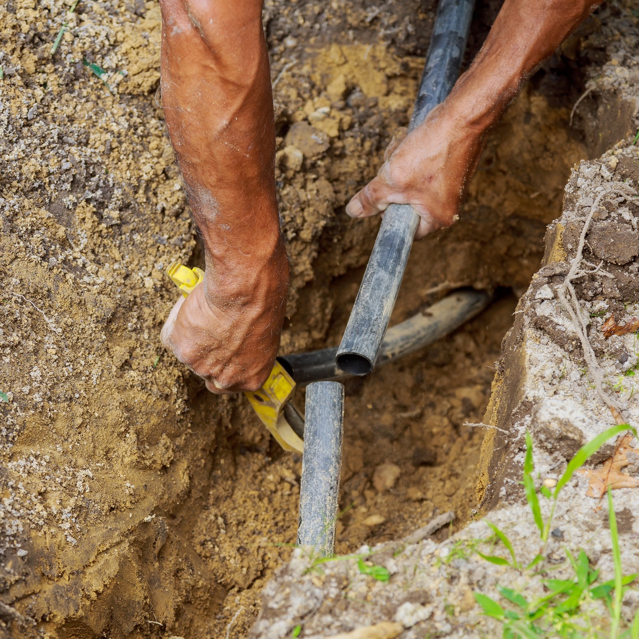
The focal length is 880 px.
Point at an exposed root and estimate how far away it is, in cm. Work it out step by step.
Position in the image: (576, 303)
Opposite edges: (597, 196), (618, 422)
Size in the image = √((618 − 597)² + (422 − 196)²) = 227 px
Physical size ≈ 18.2 cm
Depth = focal length × physical size ÷ size in the image = 880 × 18.2 ÷ 227 = 70.6 cm
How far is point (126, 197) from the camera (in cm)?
85.5
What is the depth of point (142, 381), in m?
0.814
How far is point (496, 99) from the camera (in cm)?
78.9
